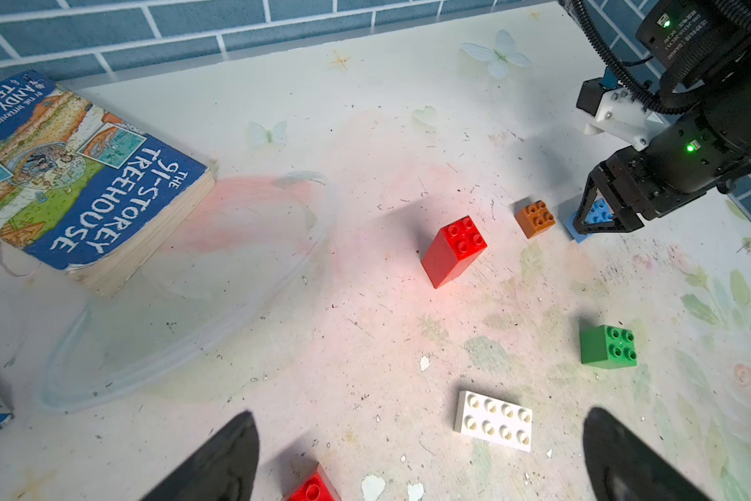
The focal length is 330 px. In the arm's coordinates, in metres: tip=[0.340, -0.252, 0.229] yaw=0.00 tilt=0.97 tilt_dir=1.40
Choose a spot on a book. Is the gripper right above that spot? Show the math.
Book: at (60, 175)
Going straight down, the gripper lands at: (359, 412)
Offset right in the image ≈ -0.264 m
Offset up in the image ≈ 0.166 m
Image right, in the arm's axes = (cos(yaw), sin(yaw)) = (cos(0.00), sin(0.00)) = (1.000, 0.000)
Image up, in the arm's axes = (-sin(yaw), cos(yaw)) = (0.000, 1.000)
Move = offset right × image right + offset up × image up = -0.264 × (1.000, 0.000) + 0.166 × (0.000, 1.000) = (-0.264, 0.166) m
Goal = tip + move = (0.340, -0.252) + (-0.264, 0.166) = (0.076, -0.086) m
Length of the move = √((-0.264)² + 0.166²) = 0.312 m
Lined up (within 0.02 m)? 0.312 ≥ 0.02, so no
